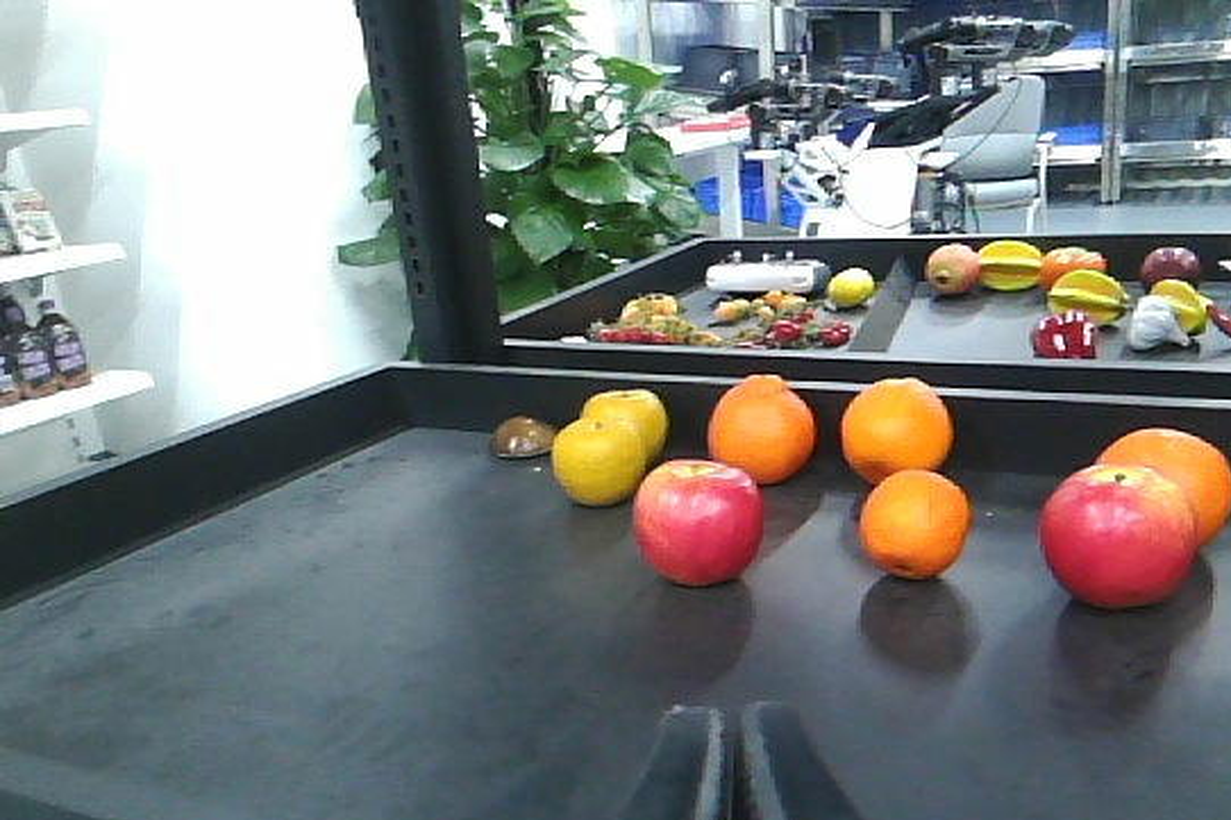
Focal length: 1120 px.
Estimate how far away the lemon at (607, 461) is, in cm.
96.3
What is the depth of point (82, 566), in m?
0.91
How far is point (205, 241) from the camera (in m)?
2.65
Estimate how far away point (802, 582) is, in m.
0.81
